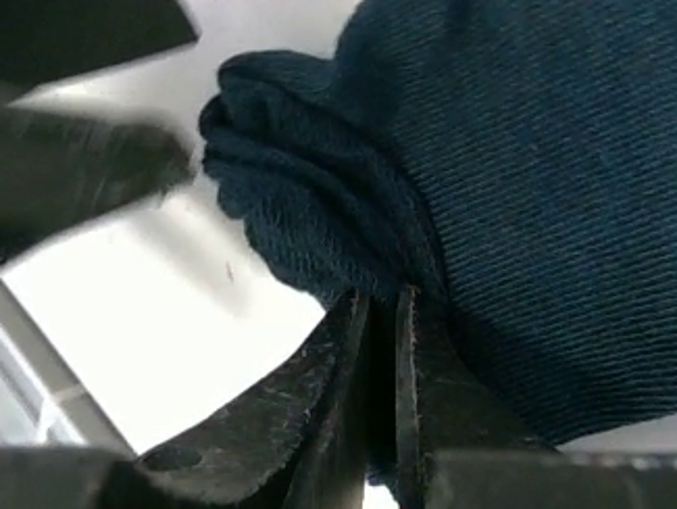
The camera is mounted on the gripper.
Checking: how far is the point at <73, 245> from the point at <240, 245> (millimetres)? 78 millimetres
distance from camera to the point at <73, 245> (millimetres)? 247 millimetres
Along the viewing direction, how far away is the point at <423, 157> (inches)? 5.2 inches
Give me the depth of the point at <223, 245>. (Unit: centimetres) 19.6 centimetres
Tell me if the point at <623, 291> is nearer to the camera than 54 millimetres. no
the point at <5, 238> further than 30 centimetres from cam no
